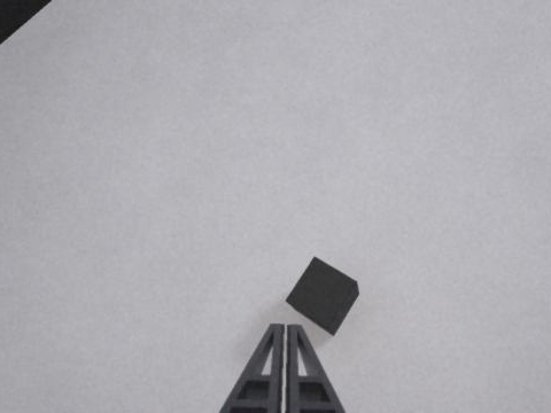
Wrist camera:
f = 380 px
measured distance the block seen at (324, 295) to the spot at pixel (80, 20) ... 30.9 cm.
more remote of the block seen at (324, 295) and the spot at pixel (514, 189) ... The spot at pixel (514, 189).
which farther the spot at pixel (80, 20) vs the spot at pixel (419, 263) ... The spot at pixel (80, 20).
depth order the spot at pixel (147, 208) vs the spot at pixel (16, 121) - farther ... The spot at pixel (16, 121).
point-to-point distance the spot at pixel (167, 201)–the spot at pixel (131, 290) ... 5.3 cm.
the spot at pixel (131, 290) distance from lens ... 20.3 cm.
